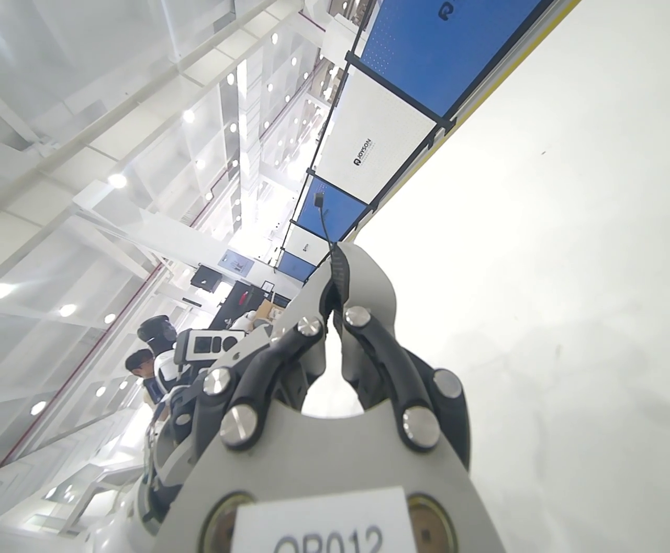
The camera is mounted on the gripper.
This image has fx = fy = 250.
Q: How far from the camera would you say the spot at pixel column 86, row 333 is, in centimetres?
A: About 653.0 cm
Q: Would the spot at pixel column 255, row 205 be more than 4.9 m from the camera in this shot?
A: Yep
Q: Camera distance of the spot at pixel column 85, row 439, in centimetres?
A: About 647.9 cm
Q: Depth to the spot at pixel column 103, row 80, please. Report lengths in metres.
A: About 4.982 m
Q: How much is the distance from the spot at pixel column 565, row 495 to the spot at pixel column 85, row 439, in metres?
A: About 10.864 m
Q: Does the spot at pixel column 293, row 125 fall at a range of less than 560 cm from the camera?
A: Nope
